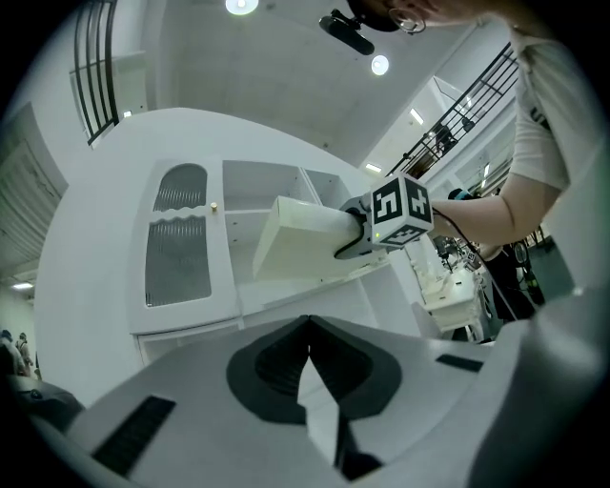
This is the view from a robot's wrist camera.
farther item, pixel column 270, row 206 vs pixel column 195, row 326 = pixel column 270, row 206
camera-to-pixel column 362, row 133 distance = 417.6 centimetres
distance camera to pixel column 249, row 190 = 71.4 centimetres
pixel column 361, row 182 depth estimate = 154.3 centimetres
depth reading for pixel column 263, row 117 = 315.3 centimetres
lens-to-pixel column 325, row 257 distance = 31.6 centimetres
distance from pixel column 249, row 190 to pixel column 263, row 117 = 412.7 centimetres
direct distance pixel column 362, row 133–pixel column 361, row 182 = 435.5 centimetres
